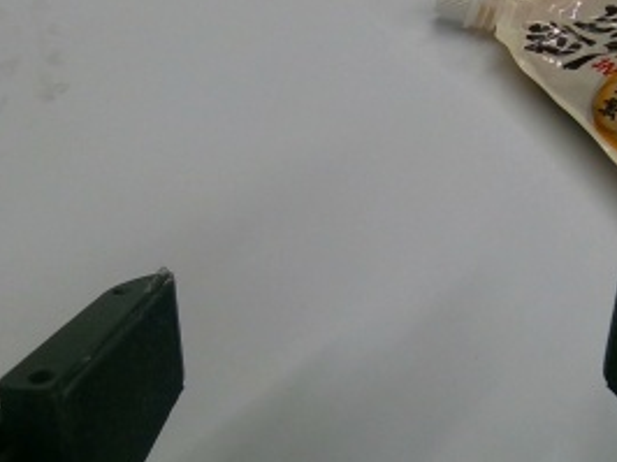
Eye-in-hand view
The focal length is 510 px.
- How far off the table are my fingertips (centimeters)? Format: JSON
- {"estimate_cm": 3.3}
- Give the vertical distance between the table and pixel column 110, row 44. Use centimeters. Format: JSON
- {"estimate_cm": 0.0}
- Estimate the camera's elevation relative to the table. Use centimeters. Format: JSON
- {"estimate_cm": 13.3}
